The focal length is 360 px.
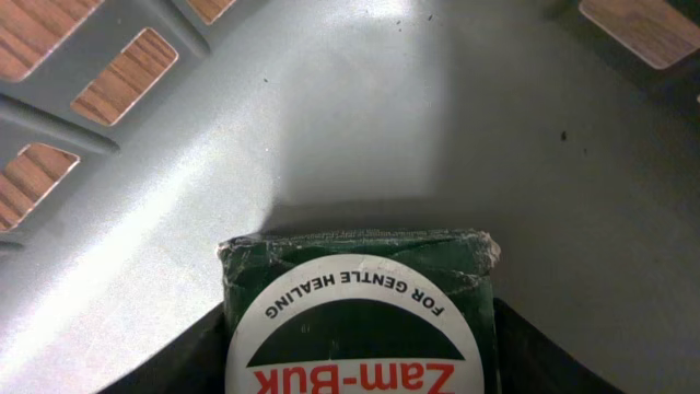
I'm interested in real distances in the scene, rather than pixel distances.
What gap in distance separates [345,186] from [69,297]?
3.65 inches

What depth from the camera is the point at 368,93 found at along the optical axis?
11.0 centimetres

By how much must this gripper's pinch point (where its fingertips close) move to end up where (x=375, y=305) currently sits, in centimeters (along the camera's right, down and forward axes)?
(0.6, -1.2, -2.2)

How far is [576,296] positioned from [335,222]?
0.072 m

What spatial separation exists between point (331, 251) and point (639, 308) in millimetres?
90

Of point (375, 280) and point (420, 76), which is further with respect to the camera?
point (420, 76)

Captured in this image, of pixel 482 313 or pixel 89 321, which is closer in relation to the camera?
pixel 482 313

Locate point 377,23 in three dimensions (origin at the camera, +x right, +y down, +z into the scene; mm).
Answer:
(8, -55, 111)

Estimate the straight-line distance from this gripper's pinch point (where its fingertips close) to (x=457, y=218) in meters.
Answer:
0.043

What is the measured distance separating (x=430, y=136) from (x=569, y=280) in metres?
0.058

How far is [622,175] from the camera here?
0.335 feet

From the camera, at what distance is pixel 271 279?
75mm

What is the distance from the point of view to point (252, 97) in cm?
11.1

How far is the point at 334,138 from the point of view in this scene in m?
0.110

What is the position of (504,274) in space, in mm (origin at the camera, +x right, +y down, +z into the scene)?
(44, 22, 102)

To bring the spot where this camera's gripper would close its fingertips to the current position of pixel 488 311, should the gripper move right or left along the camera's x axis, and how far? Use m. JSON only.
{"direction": "right", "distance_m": 0.030}

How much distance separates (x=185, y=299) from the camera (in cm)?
10.8

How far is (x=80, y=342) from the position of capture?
0.109 metres

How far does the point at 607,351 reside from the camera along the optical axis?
9.8 centimetres

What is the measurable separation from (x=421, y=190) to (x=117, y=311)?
0.101 metres

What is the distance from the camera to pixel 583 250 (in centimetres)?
10.1

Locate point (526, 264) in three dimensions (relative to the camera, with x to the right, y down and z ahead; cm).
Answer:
(5.0, 1.9, 10.2)

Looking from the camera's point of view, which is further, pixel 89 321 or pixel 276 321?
pixel 89 321

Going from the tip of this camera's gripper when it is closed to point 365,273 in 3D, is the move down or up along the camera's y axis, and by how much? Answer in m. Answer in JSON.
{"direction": "up", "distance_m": 0.018}

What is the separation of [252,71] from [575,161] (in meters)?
0.101
